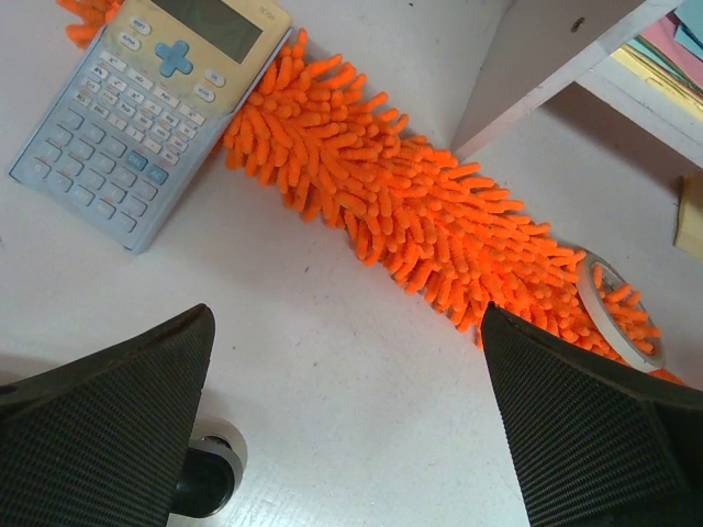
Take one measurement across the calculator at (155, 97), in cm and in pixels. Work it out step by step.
Actual size ≈ 8.2 cm
Endpoints: (86, 51), (217, 139)
Apparent size = √((217 − 86)² + (139 − 51)²) = 158 px
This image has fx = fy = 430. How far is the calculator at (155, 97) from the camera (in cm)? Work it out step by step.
Distance from the camera = focal length × actual size / apparent size = 430 × 8.2 / 158 = 22.3 cm
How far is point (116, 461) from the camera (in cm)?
8.8
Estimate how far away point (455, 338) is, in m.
0.302
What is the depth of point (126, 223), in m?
0.236
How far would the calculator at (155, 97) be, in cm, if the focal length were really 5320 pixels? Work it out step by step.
Distance from the camera = focal length × actual size / apparent size = 5320 × 8.2 / 158 = 276.1 cm
